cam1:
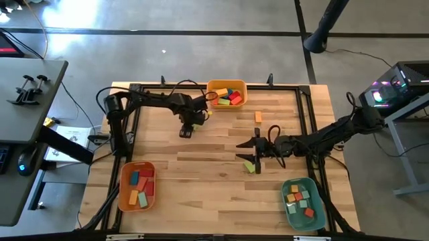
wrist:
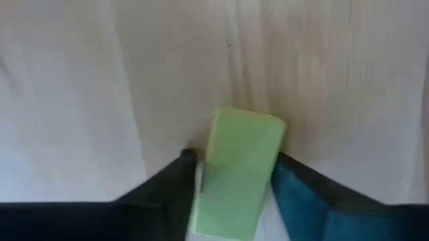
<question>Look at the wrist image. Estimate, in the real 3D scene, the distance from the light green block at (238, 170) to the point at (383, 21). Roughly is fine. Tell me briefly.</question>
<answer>Just about 74 mm.</answer>
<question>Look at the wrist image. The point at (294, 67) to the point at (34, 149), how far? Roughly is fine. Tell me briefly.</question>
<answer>Around 103 mm.</answer>
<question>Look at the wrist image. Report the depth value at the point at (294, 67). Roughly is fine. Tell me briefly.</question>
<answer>Maybe 79 mm.</answer>
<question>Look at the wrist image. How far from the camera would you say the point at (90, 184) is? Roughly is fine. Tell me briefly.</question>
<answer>85 mm, roughly.</answer>
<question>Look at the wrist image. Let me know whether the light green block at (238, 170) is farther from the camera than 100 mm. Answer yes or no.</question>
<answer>no</answer>
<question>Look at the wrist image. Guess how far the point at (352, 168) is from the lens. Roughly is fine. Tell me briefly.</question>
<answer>I'd say 92 mm.</answer>
